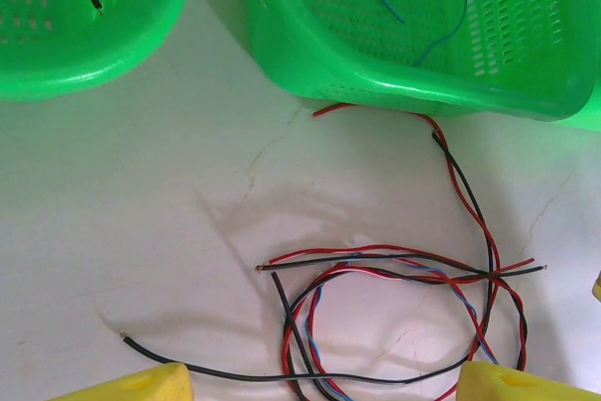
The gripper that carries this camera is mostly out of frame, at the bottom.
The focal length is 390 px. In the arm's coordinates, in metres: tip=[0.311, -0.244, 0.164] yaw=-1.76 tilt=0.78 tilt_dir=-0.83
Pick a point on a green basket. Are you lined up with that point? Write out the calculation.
Green basket: pixel (521, 57)
Going straight down, the gripper lands at: (192, 335)
Offset right in the picture: about 0.232 m
Offset up in the picture: about 0.206 m
Picture right, in the arm's axes = (cos(yaw), sin(yaw)) = (cos(-1.76), sin(-1.76)) = (-0.188, -0.982)
Picture up, in the arm's axes = (-sin(yaw), cos(yaw)) = (0.982, -0.188)
Move = offset right * picture right + offset up * picture up = 0.232 * (-0.188, -0.982) + 0.206 * (0.982, -0.188) = (0.159, -0.267) m
Goal = tip + move = (0.311, -0.244) + (0.159, -0.267) = (0.470, -0.511) m
Distance to move = sqrt(0.159^2 + (-0.267)^2) = 0.311 m
Lined up (within 0.02 m)? 0.311 >= 0.02, so no
